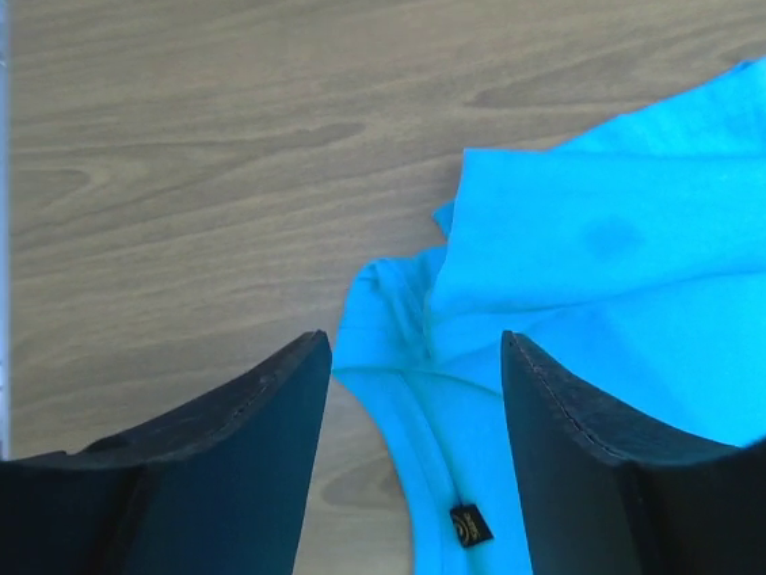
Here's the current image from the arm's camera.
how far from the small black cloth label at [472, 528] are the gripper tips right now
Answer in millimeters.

113

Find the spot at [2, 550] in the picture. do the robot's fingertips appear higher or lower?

higher

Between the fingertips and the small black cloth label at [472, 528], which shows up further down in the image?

the small black cloth label at [472, 528]

